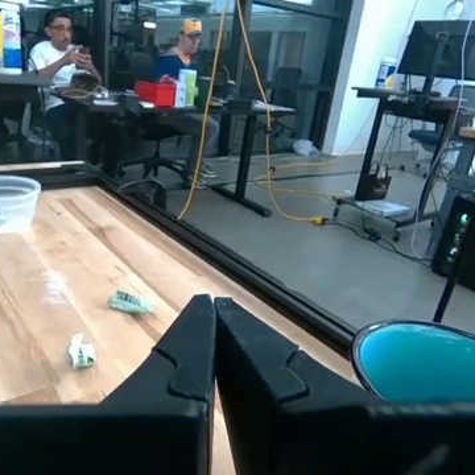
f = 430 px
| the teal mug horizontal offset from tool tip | Right by 5.2 inches. |
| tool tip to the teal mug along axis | 4.4 inches. |
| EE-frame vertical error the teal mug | Down by 3.9 inches. |
